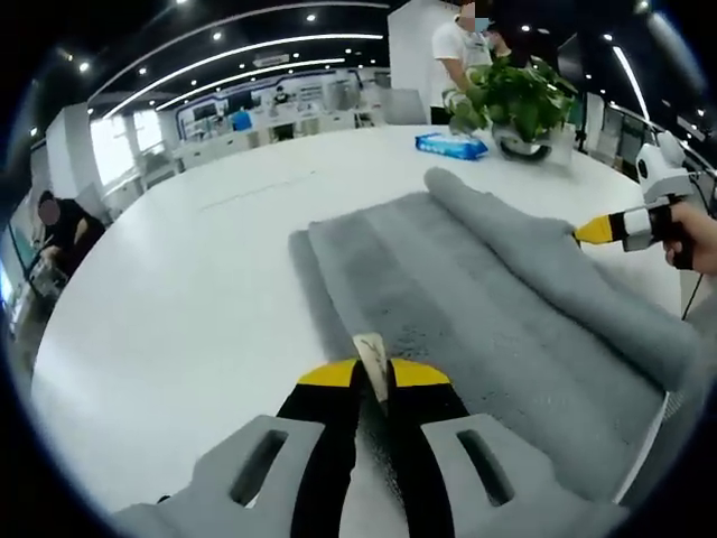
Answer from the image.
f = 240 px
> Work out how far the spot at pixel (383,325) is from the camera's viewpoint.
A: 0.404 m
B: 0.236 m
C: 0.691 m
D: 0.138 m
D: 0.138 m
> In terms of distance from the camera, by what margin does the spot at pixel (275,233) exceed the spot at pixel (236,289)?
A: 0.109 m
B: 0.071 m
B: 0.071 m
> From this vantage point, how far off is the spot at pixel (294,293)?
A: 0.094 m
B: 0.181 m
B: 0.181 m
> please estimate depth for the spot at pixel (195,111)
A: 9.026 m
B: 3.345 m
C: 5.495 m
B: 3.345 m
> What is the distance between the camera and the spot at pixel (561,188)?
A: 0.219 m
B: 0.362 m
B: 0.362 m
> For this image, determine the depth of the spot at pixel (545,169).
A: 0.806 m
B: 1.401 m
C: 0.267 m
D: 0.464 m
D: 0.464 m
